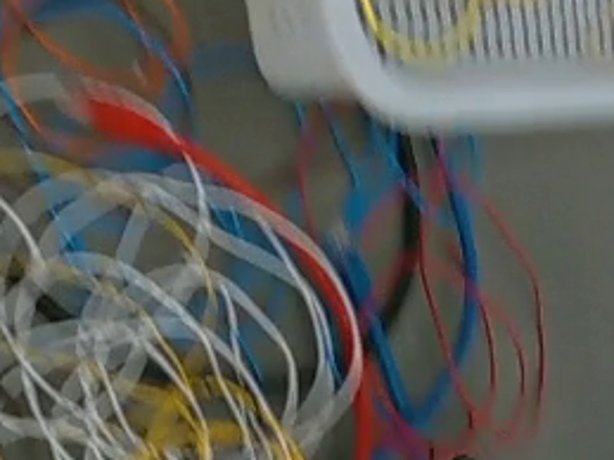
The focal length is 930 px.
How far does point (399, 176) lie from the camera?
45.4 centimetres

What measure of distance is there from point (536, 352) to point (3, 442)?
0.280 meters

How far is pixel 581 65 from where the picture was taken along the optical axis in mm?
531

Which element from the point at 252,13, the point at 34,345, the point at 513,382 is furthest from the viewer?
the point at 513,382

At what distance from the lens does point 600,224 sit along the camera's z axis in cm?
53.3

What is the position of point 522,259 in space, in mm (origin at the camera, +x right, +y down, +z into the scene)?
(108, 17, 493)

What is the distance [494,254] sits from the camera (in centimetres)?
48.3

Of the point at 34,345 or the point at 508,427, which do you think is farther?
the point at 508,427

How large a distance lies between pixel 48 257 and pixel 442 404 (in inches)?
7.96

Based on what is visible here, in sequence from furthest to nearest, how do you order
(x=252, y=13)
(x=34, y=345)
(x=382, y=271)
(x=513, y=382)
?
(x=513, y=382) → (x=382, y=271) → (x=252, y=13) → (x=34, y=345)

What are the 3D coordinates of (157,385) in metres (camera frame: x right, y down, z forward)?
(-0.058, 0.060, 0.353)

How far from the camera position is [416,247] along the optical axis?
44.8 centimetres

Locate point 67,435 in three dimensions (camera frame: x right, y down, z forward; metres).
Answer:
(-0.088, 0.075, 0.328)

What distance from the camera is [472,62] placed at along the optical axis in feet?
1.586

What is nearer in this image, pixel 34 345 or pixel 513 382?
pixel 34 345

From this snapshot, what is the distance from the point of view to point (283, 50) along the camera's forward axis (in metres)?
0.375

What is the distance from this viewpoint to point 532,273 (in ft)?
1.621

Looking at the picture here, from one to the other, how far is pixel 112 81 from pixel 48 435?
0.478ft

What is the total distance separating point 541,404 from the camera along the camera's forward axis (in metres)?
0.480

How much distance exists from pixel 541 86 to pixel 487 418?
170 millimetres

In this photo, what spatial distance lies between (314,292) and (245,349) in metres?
0.042

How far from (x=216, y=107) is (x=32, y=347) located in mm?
137
